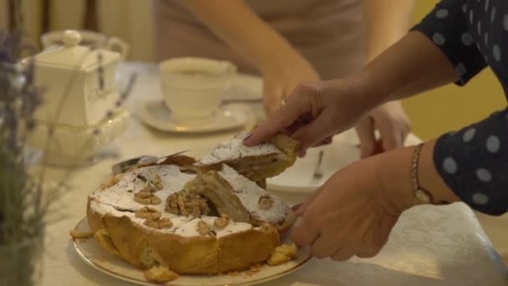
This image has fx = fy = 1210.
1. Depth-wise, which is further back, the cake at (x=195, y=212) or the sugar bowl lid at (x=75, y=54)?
sugar bowl lid
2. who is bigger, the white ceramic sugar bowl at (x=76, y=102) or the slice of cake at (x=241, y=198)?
white ceramic sugar bowl
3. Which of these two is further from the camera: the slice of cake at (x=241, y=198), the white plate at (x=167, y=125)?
white plate
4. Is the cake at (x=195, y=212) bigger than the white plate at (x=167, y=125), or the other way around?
cake
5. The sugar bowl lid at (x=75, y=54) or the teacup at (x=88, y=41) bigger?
teacup
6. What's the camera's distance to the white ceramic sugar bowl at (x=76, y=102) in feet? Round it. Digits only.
5
